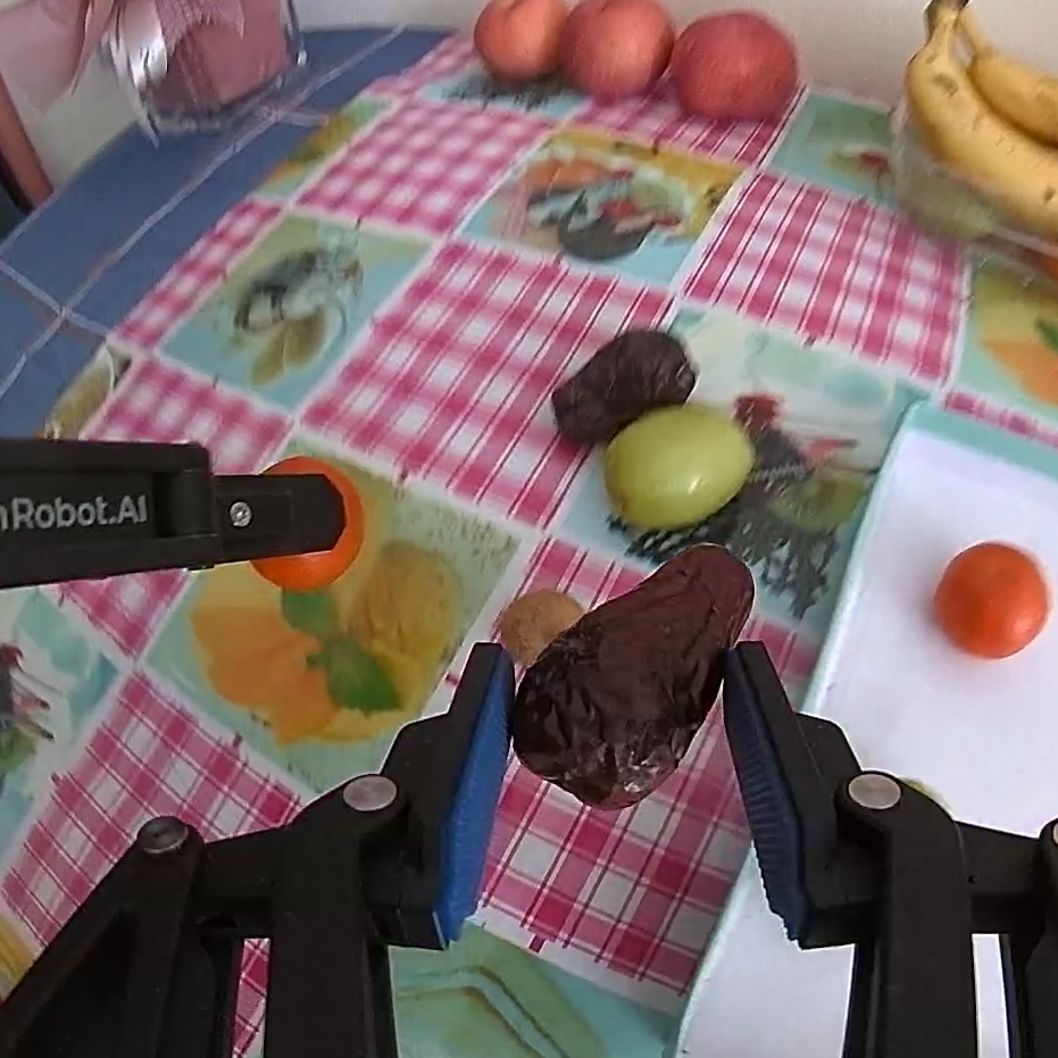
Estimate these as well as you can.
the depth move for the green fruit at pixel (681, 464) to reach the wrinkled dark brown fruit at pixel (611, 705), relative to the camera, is closer
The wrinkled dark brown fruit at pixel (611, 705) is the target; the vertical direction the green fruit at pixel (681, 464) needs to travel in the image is down.
